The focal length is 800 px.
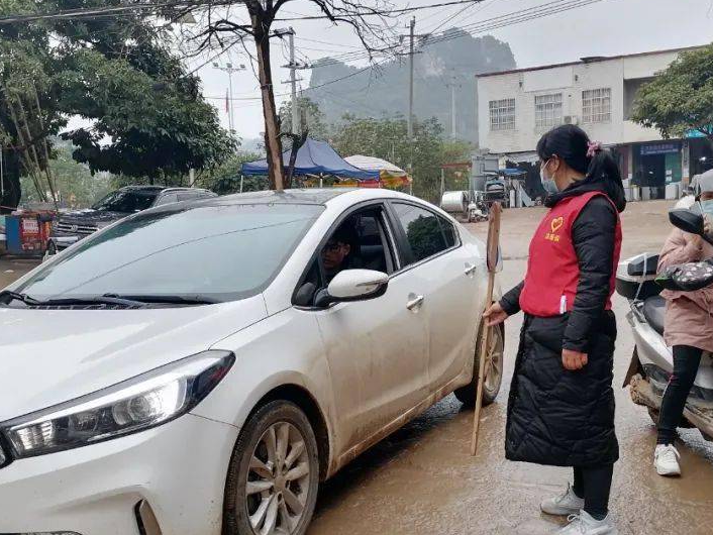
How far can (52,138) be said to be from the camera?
74.7ft

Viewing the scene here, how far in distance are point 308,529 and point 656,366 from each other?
7.29ft

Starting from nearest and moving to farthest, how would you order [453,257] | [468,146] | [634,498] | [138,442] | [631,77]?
1. [138,442]
2. [634,498]
3. [453,257]
4. [631,77]
5. [468,146]

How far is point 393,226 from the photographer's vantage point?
14.6ft

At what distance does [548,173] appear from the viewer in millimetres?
3157

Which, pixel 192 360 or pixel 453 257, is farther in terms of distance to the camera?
pixel 453 257

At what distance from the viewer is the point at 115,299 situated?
3.44 metres

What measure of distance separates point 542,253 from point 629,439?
2044 millimetres

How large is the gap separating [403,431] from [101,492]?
105 inches

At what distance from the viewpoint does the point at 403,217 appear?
4.61 m

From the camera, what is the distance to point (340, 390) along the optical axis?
3.55 m

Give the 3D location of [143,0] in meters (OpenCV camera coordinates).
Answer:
(-4.95, -6.21, 19.20)

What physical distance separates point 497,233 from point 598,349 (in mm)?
951

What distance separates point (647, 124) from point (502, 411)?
33.0 m

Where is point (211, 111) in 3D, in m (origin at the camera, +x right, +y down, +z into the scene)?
(-3.68, -3.95, 20.72)

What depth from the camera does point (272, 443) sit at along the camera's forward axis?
3107 millimetres

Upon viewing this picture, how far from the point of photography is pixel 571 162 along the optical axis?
123 inches

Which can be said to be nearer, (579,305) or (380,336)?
(579,305)

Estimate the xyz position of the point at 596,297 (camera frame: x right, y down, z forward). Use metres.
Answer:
(0.88, 0.11, 2.92)

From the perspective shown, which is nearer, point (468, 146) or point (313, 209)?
point (313, 209)

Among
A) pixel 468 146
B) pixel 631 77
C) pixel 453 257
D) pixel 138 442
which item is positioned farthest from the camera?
pixel 468 146

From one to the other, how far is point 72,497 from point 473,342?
2.94m

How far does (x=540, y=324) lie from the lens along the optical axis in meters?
3.12
